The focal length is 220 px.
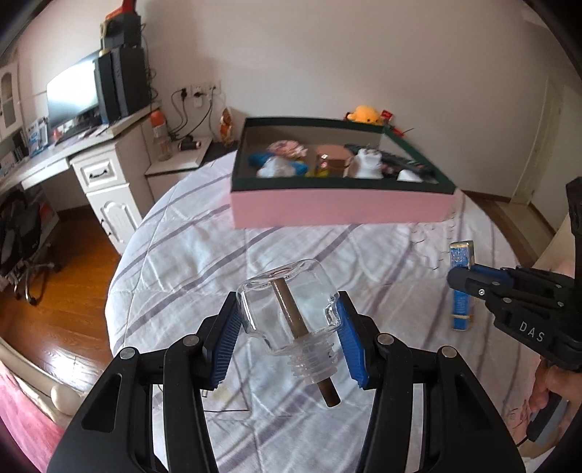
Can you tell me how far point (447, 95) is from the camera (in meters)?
1.039

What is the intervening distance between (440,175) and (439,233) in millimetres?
84

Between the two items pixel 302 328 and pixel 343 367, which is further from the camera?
pixel 343 367

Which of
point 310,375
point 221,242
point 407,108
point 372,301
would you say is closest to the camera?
point 310,375

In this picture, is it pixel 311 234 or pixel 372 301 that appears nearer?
pixel 372 301

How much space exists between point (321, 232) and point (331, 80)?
1.207 meters

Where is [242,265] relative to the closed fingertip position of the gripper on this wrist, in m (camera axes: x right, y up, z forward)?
(-0.038, 0.011, 0.066)

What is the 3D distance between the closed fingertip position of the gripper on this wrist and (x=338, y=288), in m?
0.070

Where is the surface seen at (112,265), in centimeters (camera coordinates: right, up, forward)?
(-100.8, -15.4, 101.7)

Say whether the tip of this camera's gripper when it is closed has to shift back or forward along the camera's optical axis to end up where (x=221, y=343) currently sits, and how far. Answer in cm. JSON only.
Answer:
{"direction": "back", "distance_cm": 5.1}

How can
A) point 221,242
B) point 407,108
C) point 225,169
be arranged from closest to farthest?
1. point 221,242
2. point 225,169
3. point 407,108

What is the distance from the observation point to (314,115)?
3.826ft

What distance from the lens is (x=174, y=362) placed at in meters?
0.062

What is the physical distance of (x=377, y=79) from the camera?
1.011 m

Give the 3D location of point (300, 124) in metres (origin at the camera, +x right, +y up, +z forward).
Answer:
(0.027, 0.208, 0.370)

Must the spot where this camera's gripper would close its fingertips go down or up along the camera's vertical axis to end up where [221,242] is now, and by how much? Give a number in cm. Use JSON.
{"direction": "up", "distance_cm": 3.1}

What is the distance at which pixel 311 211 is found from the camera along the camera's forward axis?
227 millimetres

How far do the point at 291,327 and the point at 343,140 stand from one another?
39.5 centimetres

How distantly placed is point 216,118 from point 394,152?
109.1 centimetres

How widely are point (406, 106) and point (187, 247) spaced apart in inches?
61.47

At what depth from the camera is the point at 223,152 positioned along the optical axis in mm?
1082

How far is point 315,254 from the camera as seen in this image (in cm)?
21.0

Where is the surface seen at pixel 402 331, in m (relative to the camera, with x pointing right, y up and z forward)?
(0.094, -0.074, 0.153)

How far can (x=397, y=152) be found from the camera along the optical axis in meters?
0.351

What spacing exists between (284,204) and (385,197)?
0.358 feet

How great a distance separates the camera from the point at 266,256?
206 mm

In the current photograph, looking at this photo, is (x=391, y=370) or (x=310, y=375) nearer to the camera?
(x=391, y=370)
